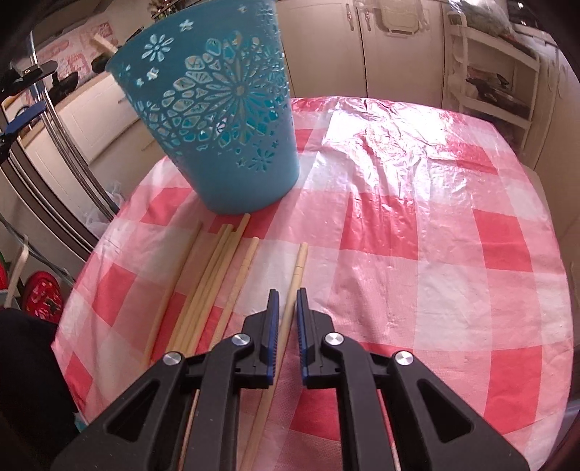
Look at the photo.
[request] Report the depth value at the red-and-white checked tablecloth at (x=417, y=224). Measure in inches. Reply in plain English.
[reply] The red-and-white checked tablecloth at (x=417, y=224) sits 5.6 in from the camera.
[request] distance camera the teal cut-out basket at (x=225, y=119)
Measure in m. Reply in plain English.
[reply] The distance from the camera to the teal cut-out basket at (x=225, y=119) is 0.111 m.
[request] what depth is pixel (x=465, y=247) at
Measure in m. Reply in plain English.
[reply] The z-distance from the camera to pixel (x=465, y=247) is 0.121 m.
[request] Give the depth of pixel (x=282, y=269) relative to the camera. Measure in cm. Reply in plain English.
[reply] From where the picture was taken, pixel (x=282, y=269) is about 14.4 cm away.
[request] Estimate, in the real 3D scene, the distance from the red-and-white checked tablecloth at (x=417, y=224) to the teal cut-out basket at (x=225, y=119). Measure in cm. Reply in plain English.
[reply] The actual distance between the red-and-white checked tablecloth at (x=417, y=224) and the teal cut-out basket at (x=225, y=119) is close to 14.5 cm.
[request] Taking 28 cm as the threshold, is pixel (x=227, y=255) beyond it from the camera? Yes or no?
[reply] No.
